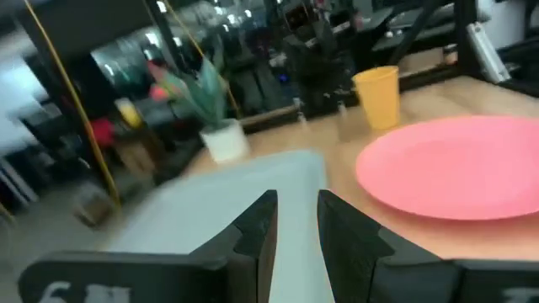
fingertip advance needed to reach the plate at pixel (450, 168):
26.1 centimetres
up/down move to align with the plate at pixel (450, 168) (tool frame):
down 9.6 centimetres
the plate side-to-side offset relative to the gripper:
right 24.3 centimetres
